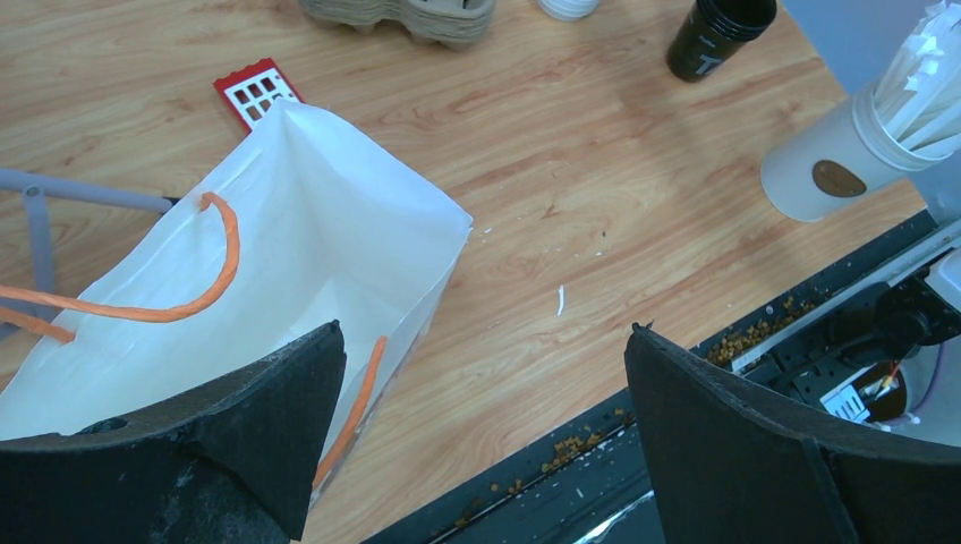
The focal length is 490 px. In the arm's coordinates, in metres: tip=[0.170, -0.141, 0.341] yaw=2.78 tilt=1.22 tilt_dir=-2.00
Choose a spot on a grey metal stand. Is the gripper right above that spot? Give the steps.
Grey metal stand: at (34, 186)
Where the gripper would land: (422, 404)
Error right in the picture ≈ -0.263 m
Error up in the picture ≈ 0.121 m
Picture right, in the arm's axes = (cos(yaw), sin(yaw)) = (cos(2.78), sin(2.78)) = (-0.935, 0.354)
Picture up, in the arm's axes = (-sin(yaw), cos(yaw)) = (-0.354, -0.935)
Move = error right × picture right + error up × picture up = -0.263 × (-0.935, 0.354) + 0.121 × (-0.354, -0.935) = (0.203, -0.206) m
Goal = tip + move = (0.170, -0.141) + (0.203, -0.206) = (0.373, -0.347) m
Length of the move = √(0.203² + (-0.206)²) = 0.289 m
Lined up (within 0.02 m)? 0.289 ≥ 0.02, so no
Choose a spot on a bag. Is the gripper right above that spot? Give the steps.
Bag: at (348, 232)
Where the gripper would land: (422, 404)
Error right in the picture ≈ -0.064 m
Error up in the picture ≈ 0.105 m
Picture right, in the arm's axes = (cos(yaw), sin(yaw)) = (cos(2.78), sin(2.78)) = (-0.935, 0.354)
Picture up, in the arm's axes = (-sin(yaw), cos(yaw)) = (-0.354, -0.935)
Move = error right × picture right + error up × picture up = -0.064 × (-0.935, 0.354) + 0.105 × (-0.354, -0.935) = (0.023, -0.121) m
Goal = tip + move = (0.170, -0.141) + (0.023, -0.121) = (0.193, -0.262) m
Length of the move = √(0.023² + (-0.121)²) = 0.123 m
Lined up (within 0.02 m)? 0.123 ≥ 0.02, so no
